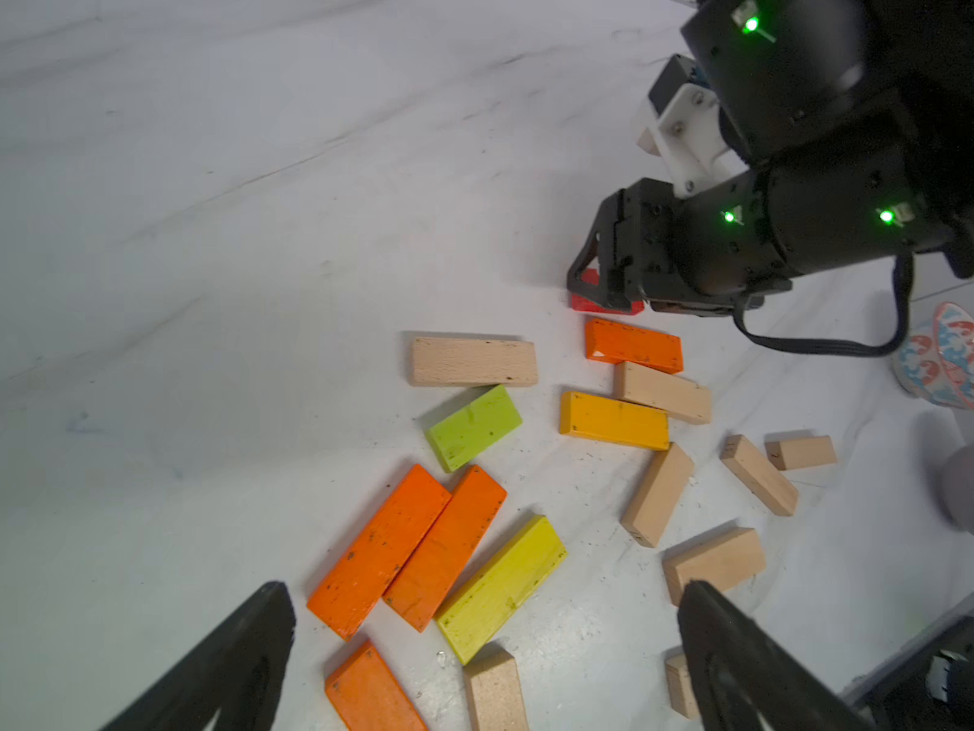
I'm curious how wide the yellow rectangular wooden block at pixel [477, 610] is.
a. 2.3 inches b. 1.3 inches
b.
